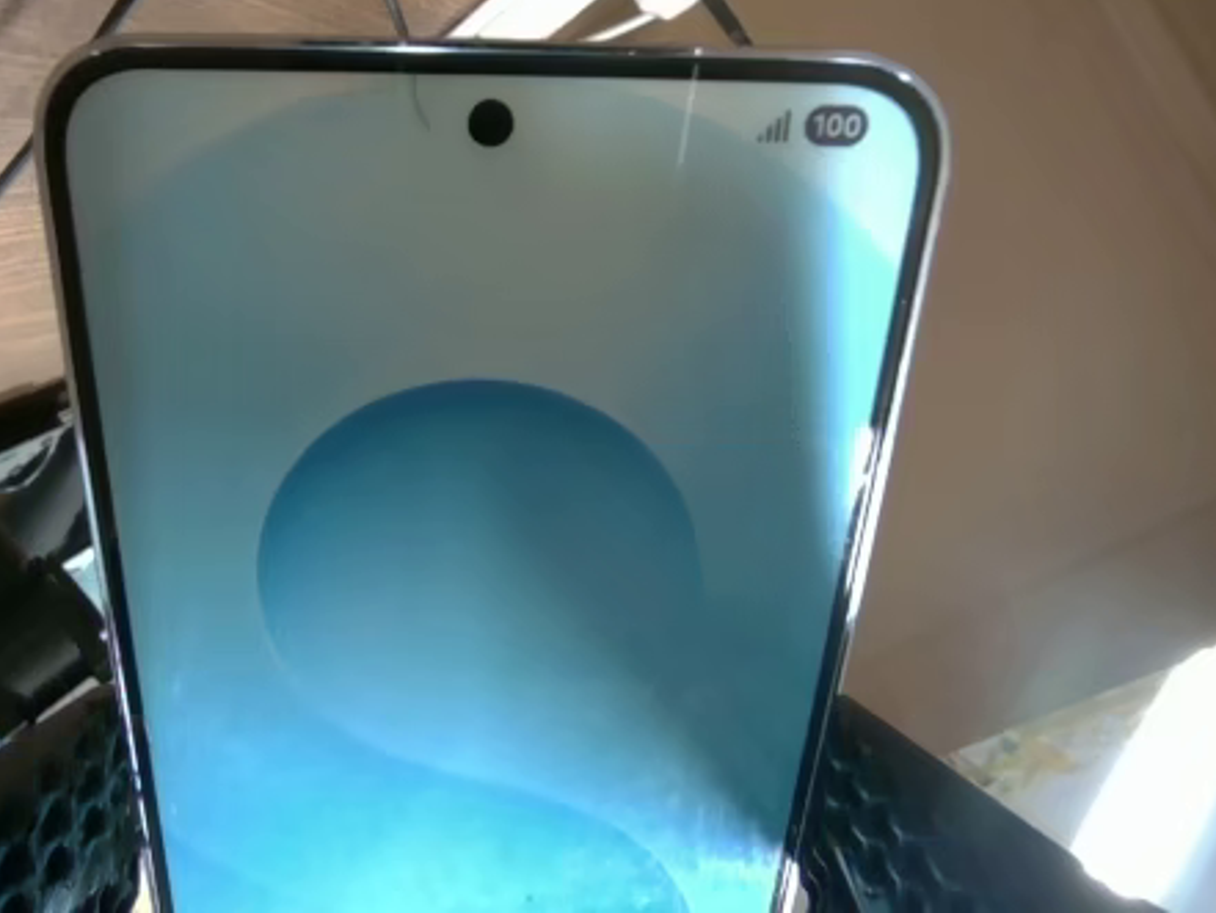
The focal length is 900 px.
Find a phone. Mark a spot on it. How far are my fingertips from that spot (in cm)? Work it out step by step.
Where the fingertips would meet: pixel (467, 735), depth ≈ 9.5 cm
Phone: pixel (489, 291), depth ≈ 7.3 cm
Forward = object depth − fingertip depth = 7.3 − 9.5 = -2.2 cm
Right of the fingertips ≈ 0.2 cm
Down from the fingertips ≈ -4.4 cm
Straight-line distance = √(forward² + right² + down²) = √((-2.2)² + 0.2² + (-4.4)²) = 4.9 cm
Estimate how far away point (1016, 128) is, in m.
0.731
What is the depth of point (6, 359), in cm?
45.3
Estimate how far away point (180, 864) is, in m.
0.092
